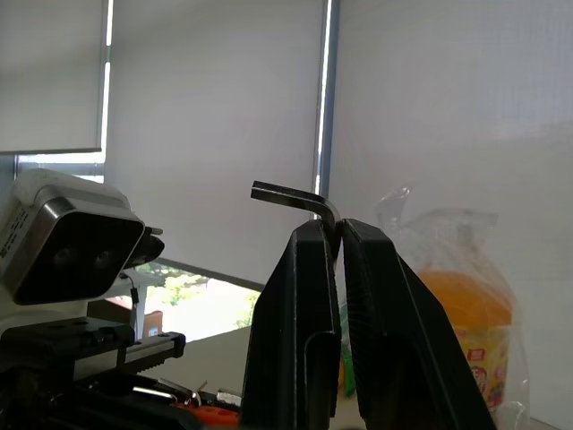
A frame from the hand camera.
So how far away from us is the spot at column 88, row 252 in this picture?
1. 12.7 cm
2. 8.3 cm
1
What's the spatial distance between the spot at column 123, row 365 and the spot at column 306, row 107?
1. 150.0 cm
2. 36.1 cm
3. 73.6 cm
3
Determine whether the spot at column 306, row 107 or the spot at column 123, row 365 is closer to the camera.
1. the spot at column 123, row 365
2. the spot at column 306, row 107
1
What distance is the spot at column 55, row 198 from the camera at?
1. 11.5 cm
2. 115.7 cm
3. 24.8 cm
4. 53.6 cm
1
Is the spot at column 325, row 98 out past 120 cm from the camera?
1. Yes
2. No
2
